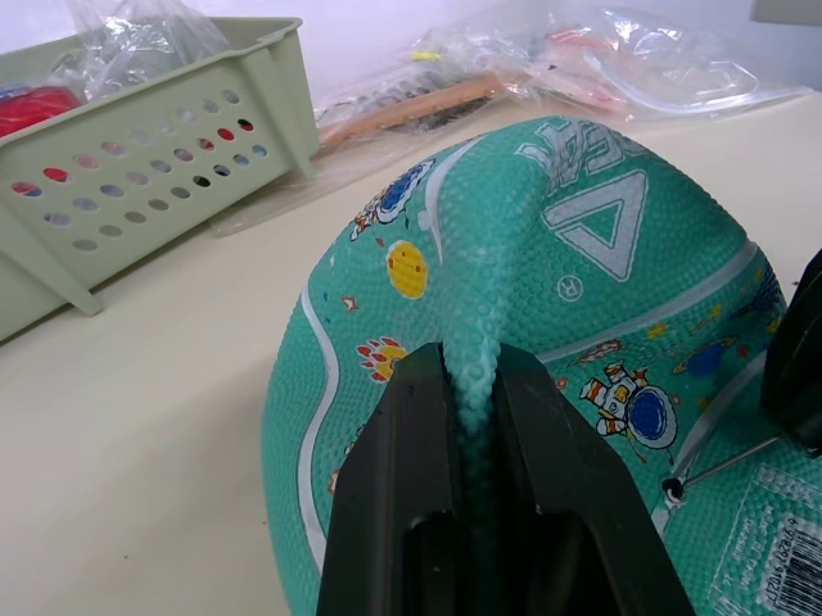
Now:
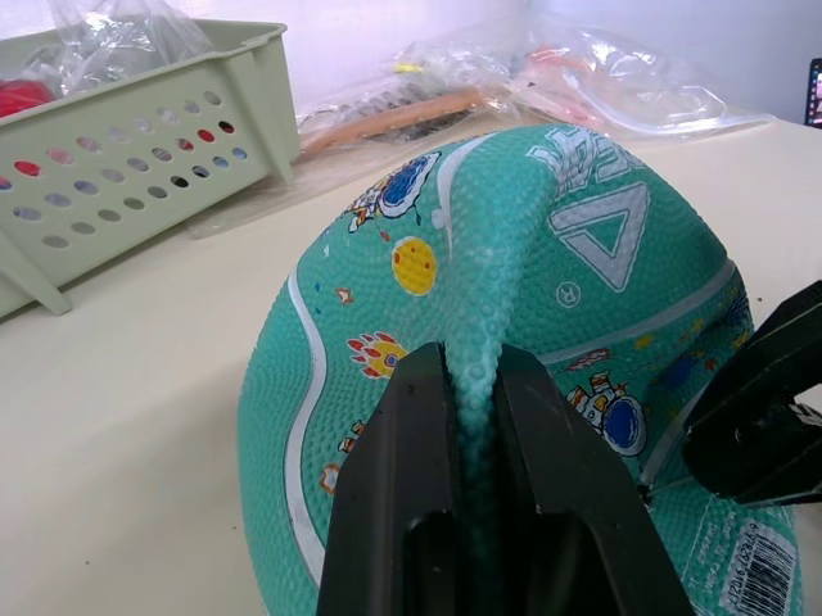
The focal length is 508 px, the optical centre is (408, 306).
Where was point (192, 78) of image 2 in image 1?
[210, 78]
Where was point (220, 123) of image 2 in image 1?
[239, 121]
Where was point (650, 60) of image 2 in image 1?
[676, 36]
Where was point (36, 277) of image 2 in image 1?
[68, 280]
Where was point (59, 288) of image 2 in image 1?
[90, 289]
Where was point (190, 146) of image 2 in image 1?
[211, 146]
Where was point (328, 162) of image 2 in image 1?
[347, 155]
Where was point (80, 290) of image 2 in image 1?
[110, 291]
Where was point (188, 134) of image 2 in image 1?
[208, 133]
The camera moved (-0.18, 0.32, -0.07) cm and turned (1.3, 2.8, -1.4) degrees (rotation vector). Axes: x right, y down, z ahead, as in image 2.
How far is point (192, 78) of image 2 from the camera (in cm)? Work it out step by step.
Same point in image 1: (210, 78)
Lens distortion: small
Corrected for the turn = (210, 78) rotated by (-1.3, -2.8, 1.4) degrees = (189, 82)
Parallax in y = 82 - 78 = 4 px, too small to triangulate
Depth ≈ 33.9 cm
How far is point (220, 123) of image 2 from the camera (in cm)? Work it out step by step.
Same point in image 1: (239, 121)
Lens distortion: small
Corrected for the turn = (239, 121) rotated by (-1.3, -2.8, 1.4) degrees = (217, 126)
Parallax in x = 217 - 220 = -3 px, too small to triangulate
Depth ≈ 37.0 cm
